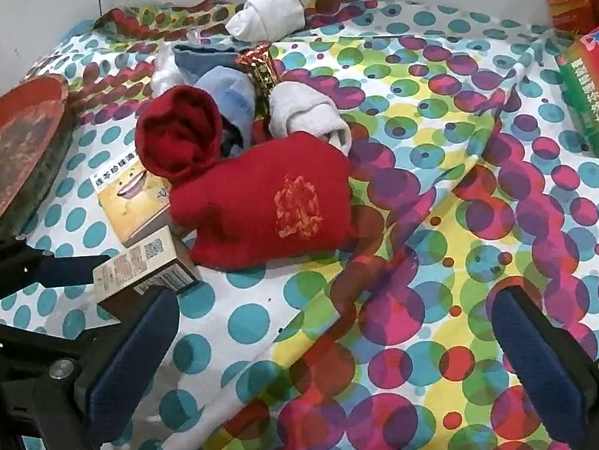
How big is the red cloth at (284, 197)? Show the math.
True span ≈ 10.1 cm
Edge pixels: (173, 220), (349, 184)
Span in pixels = sqrt((349 - 173)^2 + (220 - 184)^2) = 180 px
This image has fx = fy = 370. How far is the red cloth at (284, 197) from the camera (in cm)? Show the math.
Distance = focal length * true span / span in pixels = 370 * 10.1 / 180 = 20.8 cm
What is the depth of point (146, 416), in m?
0.159
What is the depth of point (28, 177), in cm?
24.4
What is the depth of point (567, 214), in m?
0.206
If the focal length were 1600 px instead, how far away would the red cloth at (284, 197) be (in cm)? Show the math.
Distance = focal length * true span / span in pixels = 1600 * 10.1 / 180 = 89.8 cm
